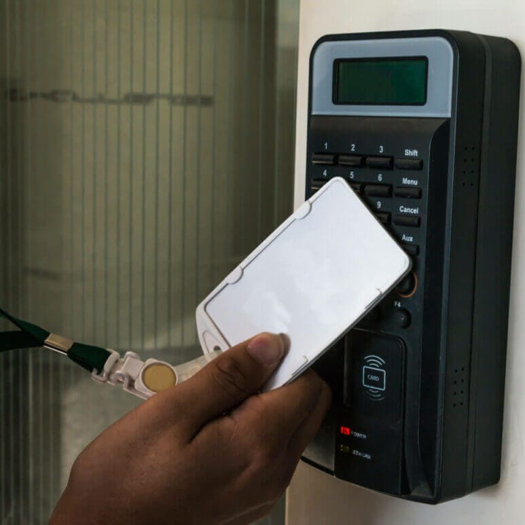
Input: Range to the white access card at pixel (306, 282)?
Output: Roughly 54.1 cm
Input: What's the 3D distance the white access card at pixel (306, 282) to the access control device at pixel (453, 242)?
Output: Roughly 6.4 cm
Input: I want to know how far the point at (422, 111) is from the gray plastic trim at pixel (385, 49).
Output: Roughly 3.2 cm
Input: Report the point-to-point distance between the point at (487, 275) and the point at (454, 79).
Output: Roughly 8.3 cm
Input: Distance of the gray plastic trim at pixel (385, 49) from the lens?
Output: Roughly 53.4 cm
